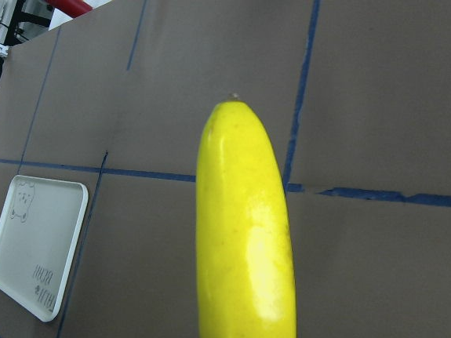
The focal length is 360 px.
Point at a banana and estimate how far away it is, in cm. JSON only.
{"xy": [243, 247], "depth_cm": 13.8}
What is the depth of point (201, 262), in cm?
14.9
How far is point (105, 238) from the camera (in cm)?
63.3
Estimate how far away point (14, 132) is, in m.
1.05
